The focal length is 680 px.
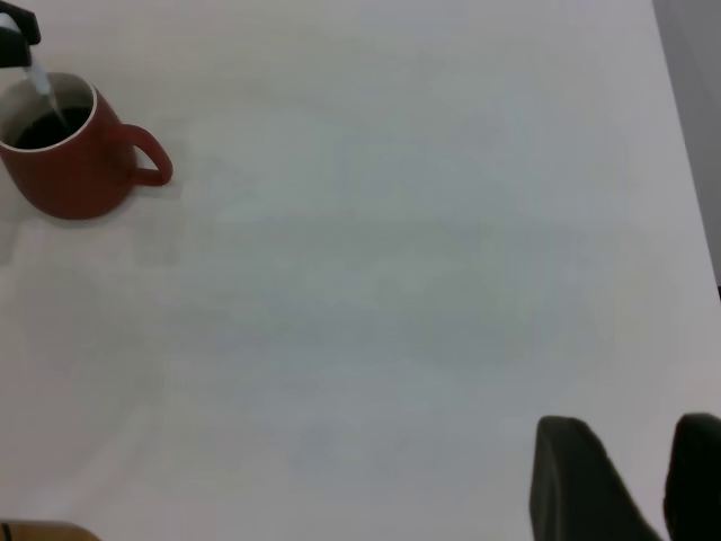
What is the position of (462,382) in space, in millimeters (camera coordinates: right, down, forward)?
(79, 78, 500)

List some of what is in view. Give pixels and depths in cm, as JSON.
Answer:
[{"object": "red cup", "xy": [62, 168], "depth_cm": 51.7}]

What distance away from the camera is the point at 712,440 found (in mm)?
114

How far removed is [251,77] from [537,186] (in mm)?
284

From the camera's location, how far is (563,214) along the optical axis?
1.869 ft

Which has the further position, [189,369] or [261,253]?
[261,253]

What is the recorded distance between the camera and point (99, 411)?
1.618 feet

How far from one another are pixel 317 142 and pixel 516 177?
6.97 inches

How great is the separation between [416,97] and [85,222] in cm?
31.2

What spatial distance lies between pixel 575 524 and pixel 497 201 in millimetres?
506

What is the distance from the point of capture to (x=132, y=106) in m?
0.634

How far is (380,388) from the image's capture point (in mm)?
499

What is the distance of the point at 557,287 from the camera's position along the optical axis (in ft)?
1.761

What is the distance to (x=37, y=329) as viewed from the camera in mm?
526

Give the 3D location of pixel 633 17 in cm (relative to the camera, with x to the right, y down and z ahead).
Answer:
(27.5, -25.5, 68.2)

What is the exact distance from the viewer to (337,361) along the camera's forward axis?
0.509 meters

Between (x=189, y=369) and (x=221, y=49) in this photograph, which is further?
(x=221, y=49)

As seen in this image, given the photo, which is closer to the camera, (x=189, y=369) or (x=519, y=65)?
(x=189, y=369)
